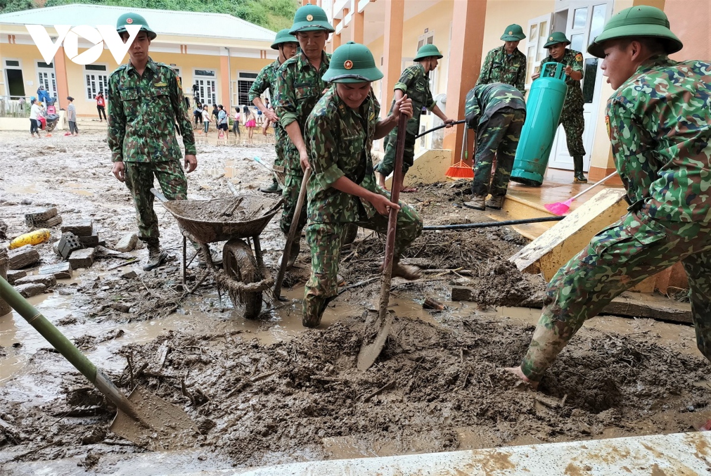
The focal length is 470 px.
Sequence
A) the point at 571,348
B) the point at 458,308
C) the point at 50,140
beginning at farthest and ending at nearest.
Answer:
the point at 50,140, the point at 458,308, the point at 571,348

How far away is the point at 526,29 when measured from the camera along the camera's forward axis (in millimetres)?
9867

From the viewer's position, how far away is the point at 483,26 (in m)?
8.13

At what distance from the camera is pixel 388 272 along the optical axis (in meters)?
3.12

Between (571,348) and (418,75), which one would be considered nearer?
(571,348)

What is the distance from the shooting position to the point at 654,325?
3473 millimetres

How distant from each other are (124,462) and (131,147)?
3125 mm

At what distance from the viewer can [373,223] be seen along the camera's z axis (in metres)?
3.38

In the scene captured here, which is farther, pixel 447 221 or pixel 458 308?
pixel 447 221

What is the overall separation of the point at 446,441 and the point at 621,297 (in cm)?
238

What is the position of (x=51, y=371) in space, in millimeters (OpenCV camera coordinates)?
(-1762, 776, 2748)

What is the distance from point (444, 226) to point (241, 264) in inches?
72.7

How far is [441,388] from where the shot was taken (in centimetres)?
248

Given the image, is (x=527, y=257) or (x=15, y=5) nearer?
(x=527, y=257)

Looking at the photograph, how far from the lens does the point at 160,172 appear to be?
14.7ft

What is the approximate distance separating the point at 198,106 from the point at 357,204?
26.4 metres

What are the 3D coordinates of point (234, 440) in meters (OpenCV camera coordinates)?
(-0.53, 0.90, 2.10)

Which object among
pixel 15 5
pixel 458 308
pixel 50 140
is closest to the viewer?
pixel 458 308

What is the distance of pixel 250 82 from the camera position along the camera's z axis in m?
31.8

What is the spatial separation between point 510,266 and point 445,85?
1154cm

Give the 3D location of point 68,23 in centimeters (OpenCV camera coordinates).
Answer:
(-1555, -1162, 2570)

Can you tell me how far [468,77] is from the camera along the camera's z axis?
821 centimetres

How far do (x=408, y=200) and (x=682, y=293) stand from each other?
3.98 m
